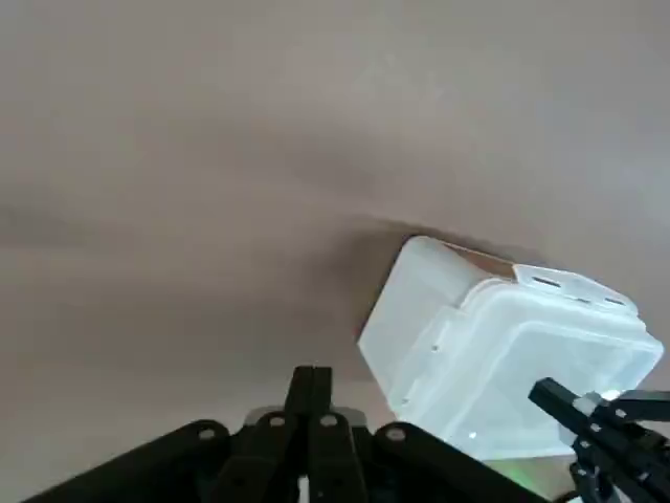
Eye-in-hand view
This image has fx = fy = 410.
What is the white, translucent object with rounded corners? A plastic container with a lid
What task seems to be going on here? Handling a lidded container with robot arms
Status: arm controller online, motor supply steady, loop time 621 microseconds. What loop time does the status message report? The reported loop time is 621 microseconds.
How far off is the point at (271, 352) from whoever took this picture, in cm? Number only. 37.7
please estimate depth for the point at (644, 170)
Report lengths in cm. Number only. 45.4
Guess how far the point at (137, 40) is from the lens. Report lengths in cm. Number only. 24.0
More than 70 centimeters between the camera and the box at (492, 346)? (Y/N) N
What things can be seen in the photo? A plastic container, black robot grippers, a plain surface
